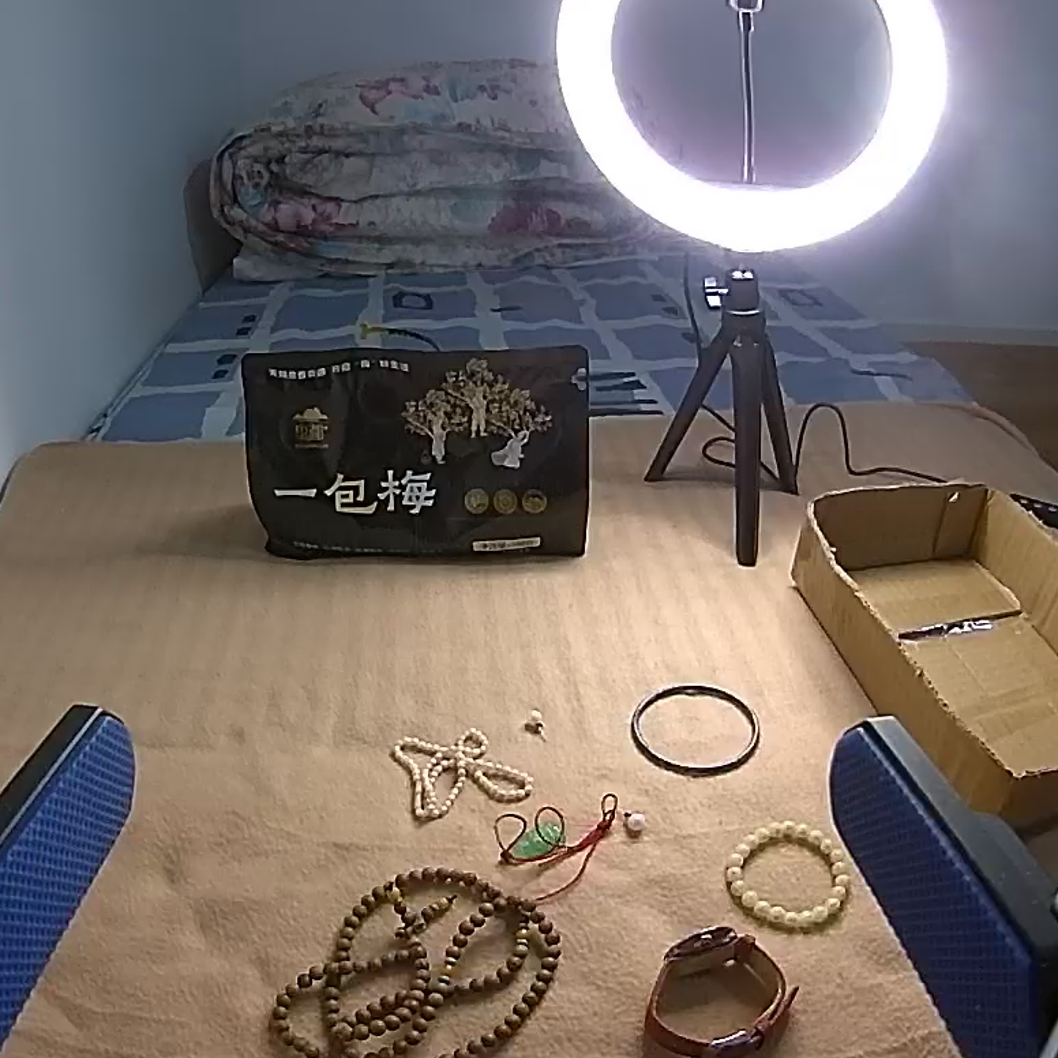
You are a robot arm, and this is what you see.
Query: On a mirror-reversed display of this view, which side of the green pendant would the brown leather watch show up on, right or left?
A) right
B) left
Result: B
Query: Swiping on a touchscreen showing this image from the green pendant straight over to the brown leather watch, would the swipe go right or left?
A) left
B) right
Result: B
